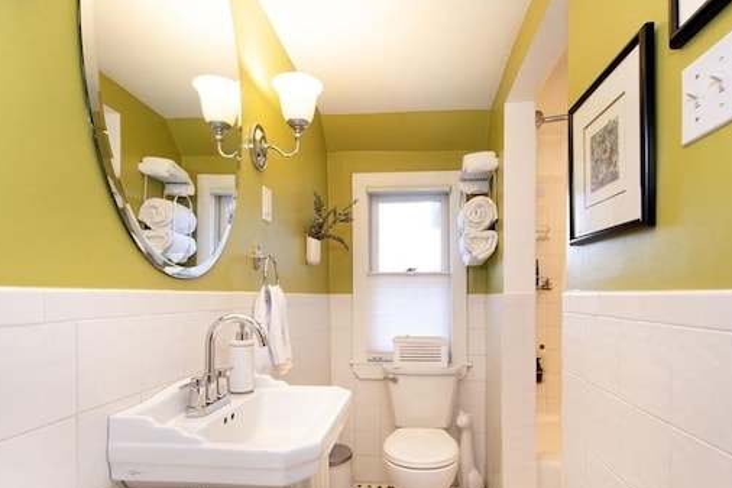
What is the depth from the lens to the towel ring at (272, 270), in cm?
158.6
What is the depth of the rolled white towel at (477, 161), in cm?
206.6
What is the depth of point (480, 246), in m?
2.12
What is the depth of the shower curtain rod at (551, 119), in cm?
196.7
